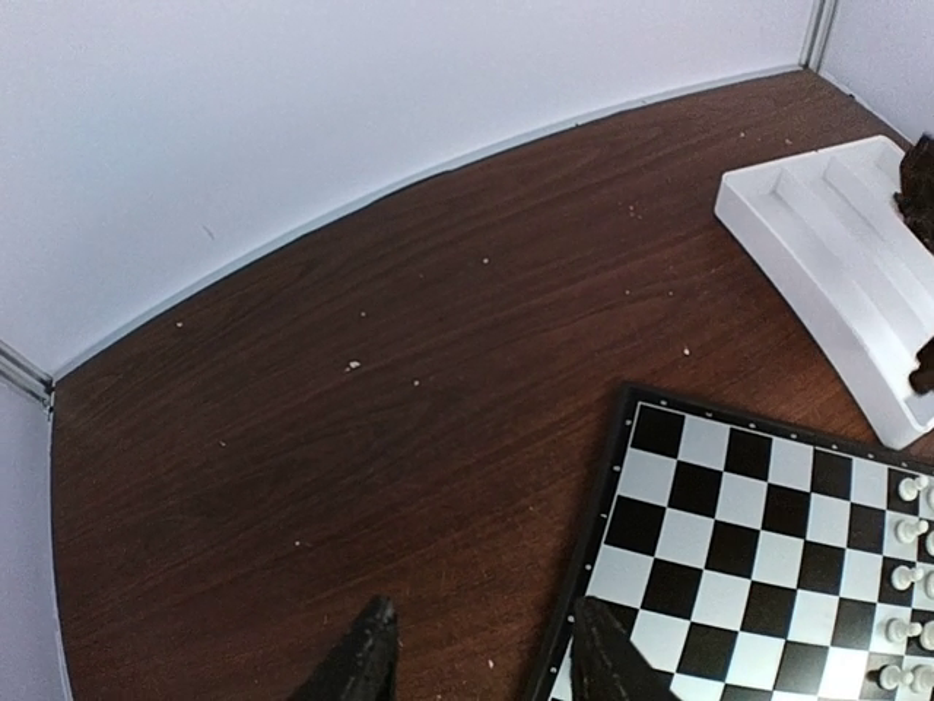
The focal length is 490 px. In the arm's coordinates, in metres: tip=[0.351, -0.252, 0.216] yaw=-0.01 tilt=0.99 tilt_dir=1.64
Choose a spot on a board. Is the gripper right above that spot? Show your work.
Board: at (737, 544)
Spot straight below the gripper: (527, 633)
Gap right in the image ≈ 0.130 m
Gap up in the image ≈ 0.040 m
Image right, in the arm's axes = (cos(yaw), sin(yaw)) = (cos(-0.01), sin(-0.01)) = (1.000, -0.010)
Image up, in the arm's axes = (-sin(yaw), cos(yaw)) = (0.010, 1.000)
Move = gap right · image right + gap up · image up = 0.130 · (1.000, -0.010) + 0.040 · (0.010, 1.000) = (0.130, 0.039) m
New position = tip + move = (0.351, -0.252) + (0.130, 0.039) = (0.481, -0.213) m
Length of the move = √(0.130² + 0.039²) = 0.136 m
Lined up (within 0.02 m)? 0.136 ≥ 0.02, so no
